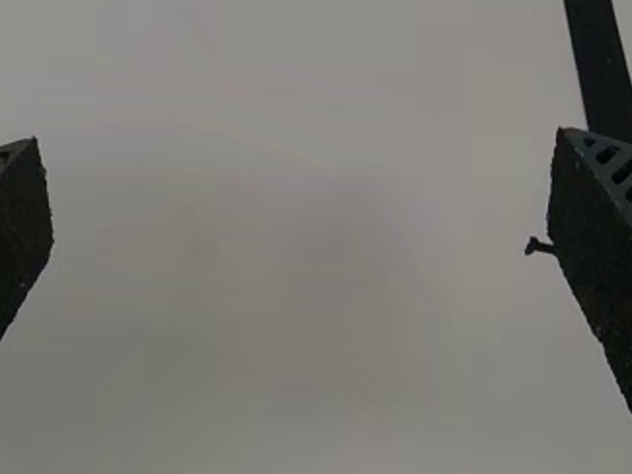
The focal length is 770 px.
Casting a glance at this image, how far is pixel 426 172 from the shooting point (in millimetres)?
323

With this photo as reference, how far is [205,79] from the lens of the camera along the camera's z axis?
35.7 centimetres

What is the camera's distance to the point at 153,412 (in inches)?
10.82

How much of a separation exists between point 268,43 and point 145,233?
116mm

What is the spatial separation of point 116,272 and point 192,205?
0.133 ft

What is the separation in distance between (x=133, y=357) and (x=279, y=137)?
0.113 m

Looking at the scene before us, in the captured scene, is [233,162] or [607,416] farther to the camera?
[233,162]

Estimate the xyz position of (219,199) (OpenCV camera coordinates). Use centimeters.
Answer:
(-4.0, -1.6, 32.0)

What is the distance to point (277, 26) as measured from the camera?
14.72 inches

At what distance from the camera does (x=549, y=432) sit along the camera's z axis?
0.265 meters

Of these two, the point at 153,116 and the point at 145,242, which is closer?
the point at 145,242

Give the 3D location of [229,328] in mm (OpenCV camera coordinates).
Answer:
(-32, 33, 290)

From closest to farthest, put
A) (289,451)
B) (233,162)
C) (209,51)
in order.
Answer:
1. (289,451)
2. (233,162)
3. (209,51)

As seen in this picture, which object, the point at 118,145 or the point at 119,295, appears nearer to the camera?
the point at 119,295

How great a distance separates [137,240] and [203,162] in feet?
0.148

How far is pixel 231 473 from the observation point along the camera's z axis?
0.863 ft

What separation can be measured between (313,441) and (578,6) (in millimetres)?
252

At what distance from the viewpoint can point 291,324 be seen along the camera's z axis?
0.951 ft

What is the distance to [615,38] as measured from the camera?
36.1 cm

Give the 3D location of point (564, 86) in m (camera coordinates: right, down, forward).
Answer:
(0.115, -0.069, 0.346)

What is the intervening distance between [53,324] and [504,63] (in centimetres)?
22.8

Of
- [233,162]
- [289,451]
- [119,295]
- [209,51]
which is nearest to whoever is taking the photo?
[289,451]

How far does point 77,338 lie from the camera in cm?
29.1
